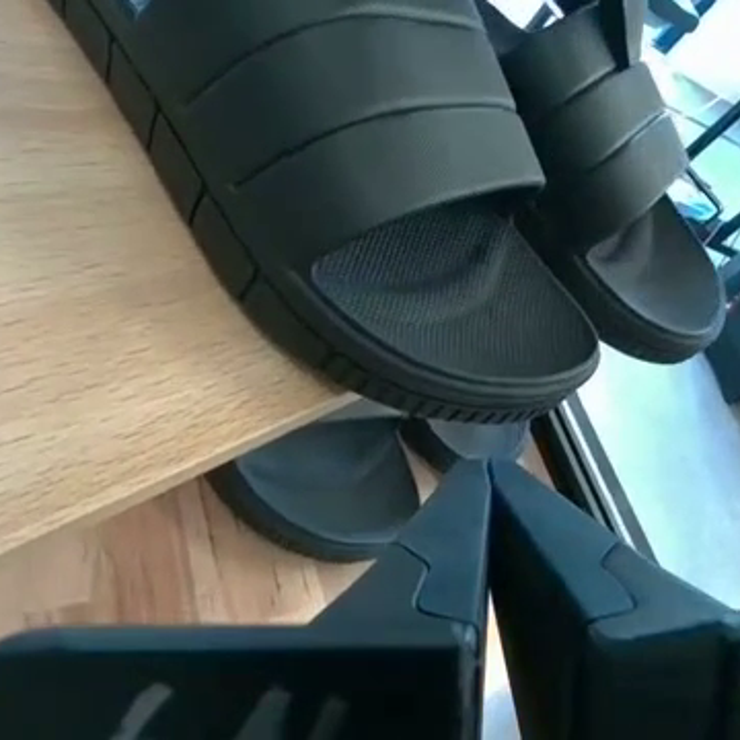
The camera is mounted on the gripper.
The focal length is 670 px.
Is the matte black slide @ <319, 112> less than 4 centimeters from the gripper's fingertips? no
